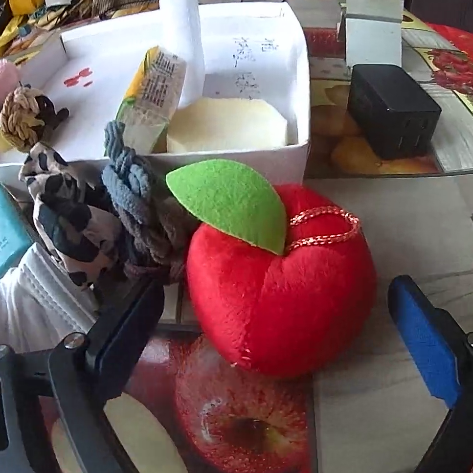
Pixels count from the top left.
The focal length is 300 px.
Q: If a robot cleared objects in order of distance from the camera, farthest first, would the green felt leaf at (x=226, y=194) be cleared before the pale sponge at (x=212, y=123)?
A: no
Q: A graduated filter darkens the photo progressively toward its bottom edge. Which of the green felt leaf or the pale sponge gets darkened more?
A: the green felt leaf
